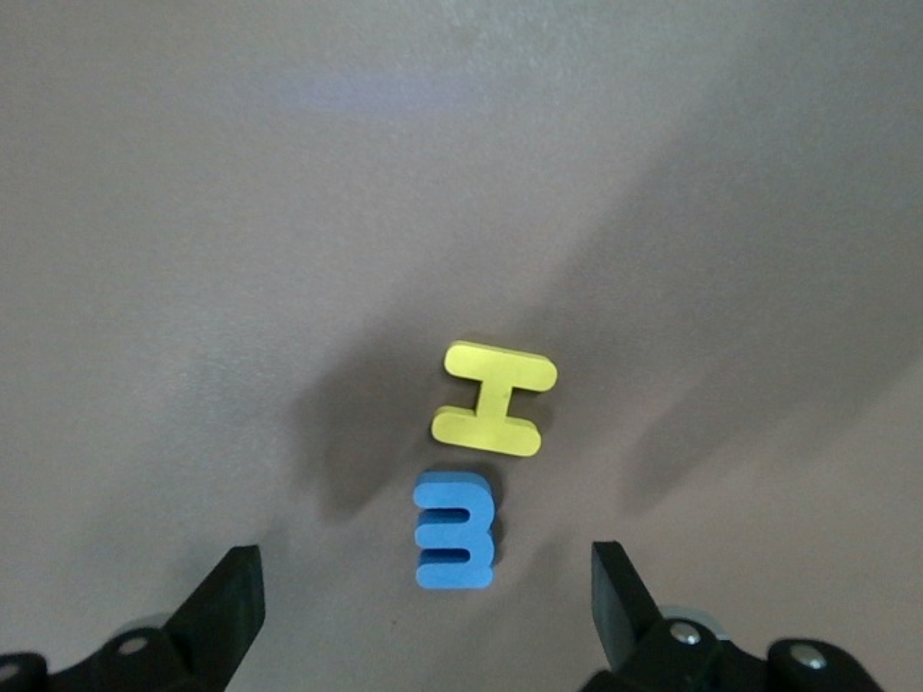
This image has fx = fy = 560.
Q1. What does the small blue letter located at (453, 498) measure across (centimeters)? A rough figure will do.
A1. roughly 2 centimeters

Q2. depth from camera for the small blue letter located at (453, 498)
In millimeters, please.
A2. Maybe 167 millimeters.

